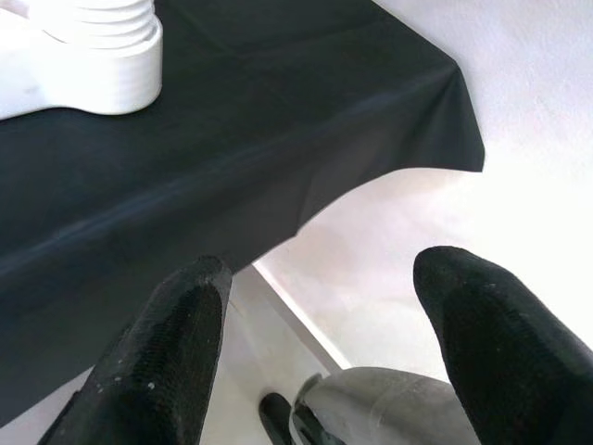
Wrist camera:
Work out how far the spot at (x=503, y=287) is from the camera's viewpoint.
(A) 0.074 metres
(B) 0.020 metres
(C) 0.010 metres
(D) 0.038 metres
(A)
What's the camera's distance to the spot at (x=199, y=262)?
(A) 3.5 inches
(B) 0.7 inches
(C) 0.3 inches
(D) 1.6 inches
(A)
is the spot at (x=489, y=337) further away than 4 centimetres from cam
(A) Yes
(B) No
(A)
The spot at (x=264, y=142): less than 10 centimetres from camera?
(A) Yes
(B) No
(B)
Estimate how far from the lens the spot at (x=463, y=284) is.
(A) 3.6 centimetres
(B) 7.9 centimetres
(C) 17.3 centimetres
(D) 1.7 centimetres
(B)
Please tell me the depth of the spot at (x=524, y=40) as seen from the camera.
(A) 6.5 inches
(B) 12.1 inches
(B)
